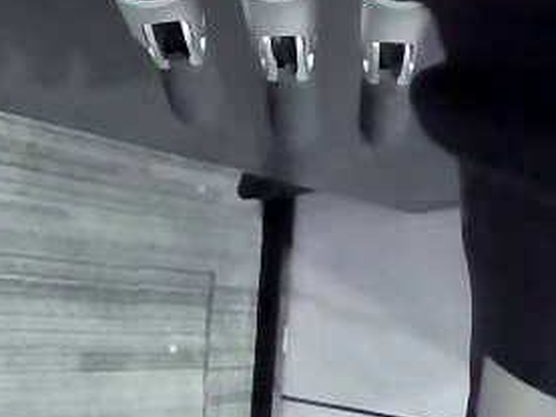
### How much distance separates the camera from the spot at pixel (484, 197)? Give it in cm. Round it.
6

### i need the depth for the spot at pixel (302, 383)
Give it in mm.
813

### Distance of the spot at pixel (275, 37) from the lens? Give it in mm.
145

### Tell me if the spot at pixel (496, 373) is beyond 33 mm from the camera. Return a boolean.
true

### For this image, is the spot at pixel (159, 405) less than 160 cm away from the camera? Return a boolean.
true

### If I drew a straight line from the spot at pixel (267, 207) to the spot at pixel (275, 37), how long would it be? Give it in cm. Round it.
70

